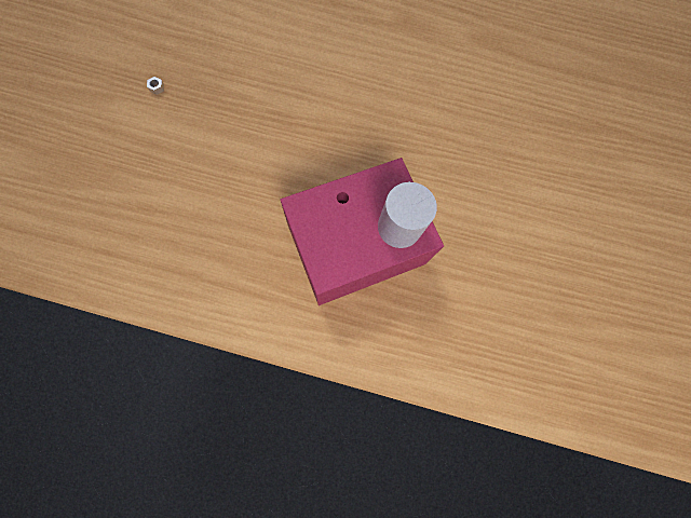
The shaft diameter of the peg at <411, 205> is 3 centimeters.
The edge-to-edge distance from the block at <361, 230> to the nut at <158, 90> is 18 centimeters.
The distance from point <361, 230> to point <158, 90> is 24 centimeters.
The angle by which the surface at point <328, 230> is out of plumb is 90 degrees.
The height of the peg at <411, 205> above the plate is 4 centimeters.
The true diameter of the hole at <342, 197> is 1 centimeter.
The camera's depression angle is 75 degrees.
